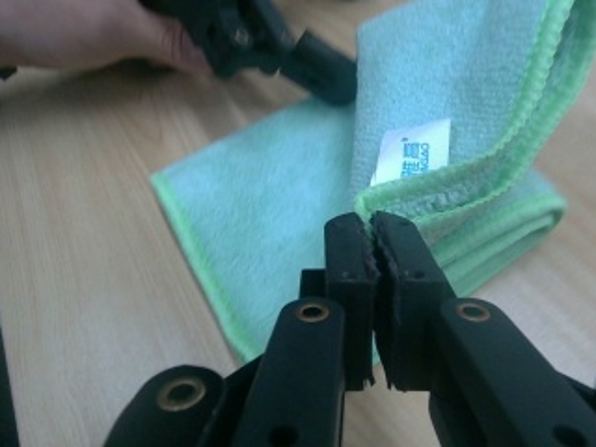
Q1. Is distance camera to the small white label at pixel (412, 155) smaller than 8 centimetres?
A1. Nope

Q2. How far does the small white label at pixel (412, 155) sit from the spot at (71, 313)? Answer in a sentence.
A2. As the crow flies, the spot at (71, 313) to the small white label at pixel (412, 155) is 15.8 centimetres.

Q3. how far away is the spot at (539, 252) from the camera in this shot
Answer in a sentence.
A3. In camera coordinates, the spot at (539, 252) has a depth of 14.7 centimetres.

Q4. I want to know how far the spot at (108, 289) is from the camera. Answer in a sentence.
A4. Along the camera's viewing axis, the spot at (108, 289) is 18.4 centimetres out.

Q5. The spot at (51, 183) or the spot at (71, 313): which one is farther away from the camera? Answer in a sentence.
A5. Measured from the camera, the farther of the spot at (51, 183) and the spot at (71, 313) is the spot at (51, 183).

